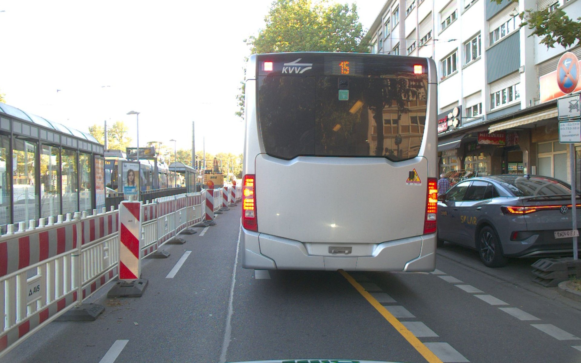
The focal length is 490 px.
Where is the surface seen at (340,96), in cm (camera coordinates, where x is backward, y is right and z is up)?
(-603, 56, 97)

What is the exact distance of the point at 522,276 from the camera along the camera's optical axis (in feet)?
26.2

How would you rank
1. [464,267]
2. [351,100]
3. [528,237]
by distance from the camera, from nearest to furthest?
[351,100]
[528,237]
[464,267]

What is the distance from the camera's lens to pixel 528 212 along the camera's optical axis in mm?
8135

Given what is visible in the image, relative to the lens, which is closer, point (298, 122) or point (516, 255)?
point (298, 122)

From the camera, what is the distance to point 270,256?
238 inches

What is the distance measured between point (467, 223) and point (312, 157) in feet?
16.7

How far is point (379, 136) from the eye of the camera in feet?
20.0

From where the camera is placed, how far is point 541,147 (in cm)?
1903

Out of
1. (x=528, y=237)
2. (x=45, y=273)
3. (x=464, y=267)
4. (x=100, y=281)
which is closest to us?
(x=45, y=273)

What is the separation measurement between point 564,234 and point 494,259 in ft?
3.98

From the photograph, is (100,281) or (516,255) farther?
(516,255)

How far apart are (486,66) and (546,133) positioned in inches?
220

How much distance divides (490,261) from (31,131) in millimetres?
9615

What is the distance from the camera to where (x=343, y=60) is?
243 inches

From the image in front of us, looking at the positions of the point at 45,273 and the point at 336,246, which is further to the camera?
the point at 336,246

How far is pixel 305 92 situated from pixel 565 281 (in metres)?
4.58

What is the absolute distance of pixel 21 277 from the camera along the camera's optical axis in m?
4.06

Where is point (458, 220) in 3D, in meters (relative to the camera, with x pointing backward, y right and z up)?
(-10.21, 3.41, -0.83)

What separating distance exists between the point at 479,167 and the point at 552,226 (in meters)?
17.2

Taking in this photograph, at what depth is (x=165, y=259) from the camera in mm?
9364

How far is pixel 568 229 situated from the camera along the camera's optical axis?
26.5 feet

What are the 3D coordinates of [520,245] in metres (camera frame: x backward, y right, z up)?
(-8.18, 3.78, -1.07)
